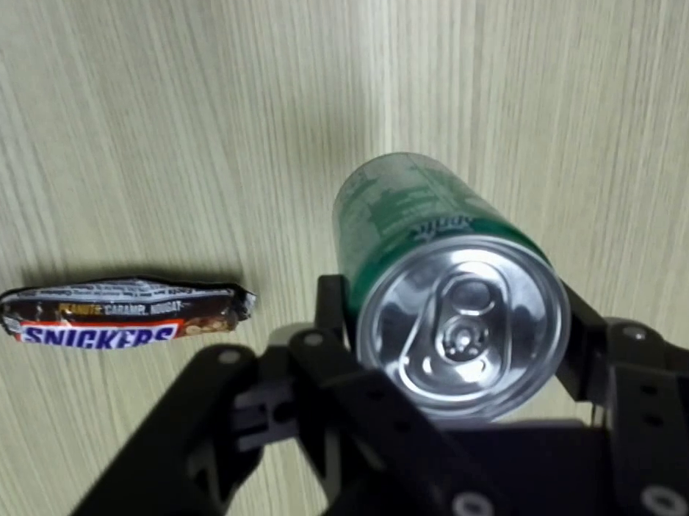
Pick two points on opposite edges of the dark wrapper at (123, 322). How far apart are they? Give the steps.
Actual size ≈ 3.7 cm
Edge pixels: (120, 278), (125, 348)
Apparent size = √((125 − 120)² + (348 − 278)²) = 70 px
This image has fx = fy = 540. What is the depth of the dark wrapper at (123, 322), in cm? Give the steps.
Depth = focal length × actual size ÷ apparent size = 540 × 3.7 ÷ 70 = 28.5 cm
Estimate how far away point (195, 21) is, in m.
0.246
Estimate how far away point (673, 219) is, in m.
0.338
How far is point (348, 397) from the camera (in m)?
0.096
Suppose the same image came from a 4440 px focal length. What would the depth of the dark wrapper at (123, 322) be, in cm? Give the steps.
Depth = focal length × actual size ÷ apparent size = 4440 × 3.7 ÷ 70 = 234.7 cm
